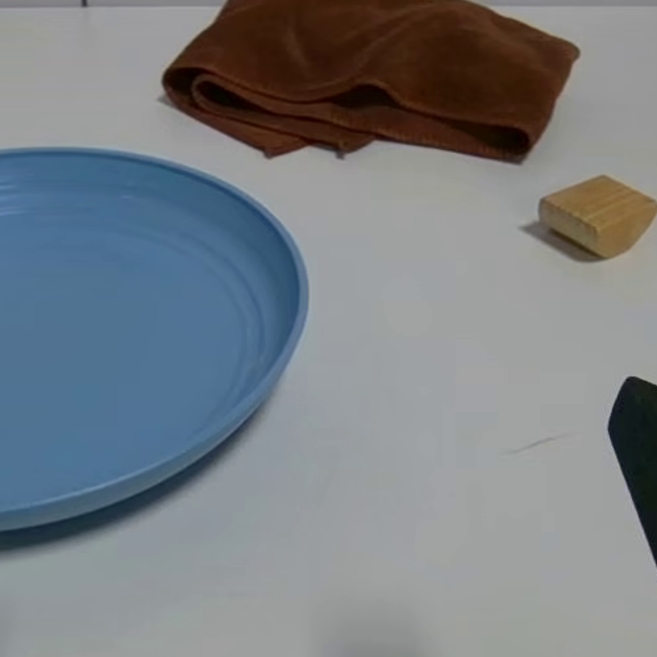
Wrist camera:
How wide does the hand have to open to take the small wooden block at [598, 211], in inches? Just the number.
1.4
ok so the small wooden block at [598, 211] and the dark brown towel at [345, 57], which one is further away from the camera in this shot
dark brown towel
